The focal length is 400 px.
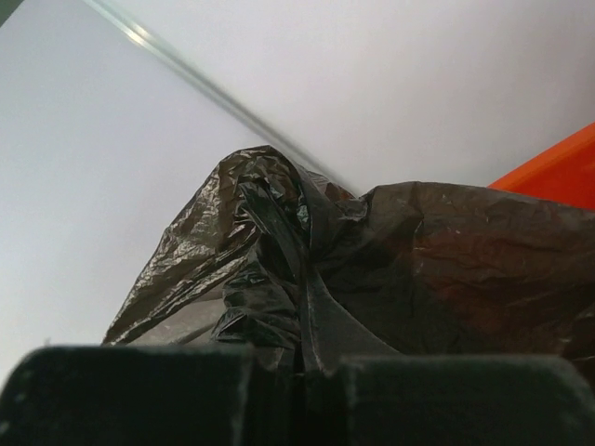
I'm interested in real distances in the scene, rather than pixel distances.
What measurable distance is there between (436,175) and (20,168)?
31.75 inches

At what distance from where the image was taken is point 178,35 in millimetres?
806

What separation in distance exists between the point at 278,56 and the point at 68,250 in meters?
0.540

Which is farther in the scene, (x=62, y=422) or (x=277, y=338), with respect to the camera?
(x=277, y=338)

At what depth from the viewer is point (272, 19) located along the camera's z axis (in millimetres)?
655

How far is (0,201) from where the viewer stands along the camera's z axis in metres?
0.719

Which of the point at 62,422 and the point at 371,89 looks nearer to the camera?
the point at 62,422

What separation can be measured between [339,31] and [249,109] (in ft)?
1.224

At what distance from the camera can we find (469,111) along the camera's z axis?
63.4 cm

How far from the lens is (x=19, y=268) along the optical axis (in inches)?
28.75

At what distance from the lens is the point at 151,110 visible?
0.850 m

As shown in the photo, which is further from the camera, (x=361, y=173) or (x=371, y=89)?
(x=361, y=173)

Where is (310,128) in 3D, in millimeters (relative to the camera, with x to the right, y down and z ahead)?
(28, -212, 902)

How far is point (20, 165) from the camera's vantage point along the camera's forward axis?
73.6 centimetres

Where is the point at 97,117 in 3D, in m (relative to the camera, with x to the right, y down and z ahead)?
(-0.399, -0.210, 0.800)

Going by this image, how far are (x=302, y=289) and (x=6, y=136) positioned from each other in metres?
0.830

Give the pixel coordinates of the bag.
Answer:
[390, 260]

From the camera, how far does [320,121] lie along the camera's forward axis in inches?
33.59
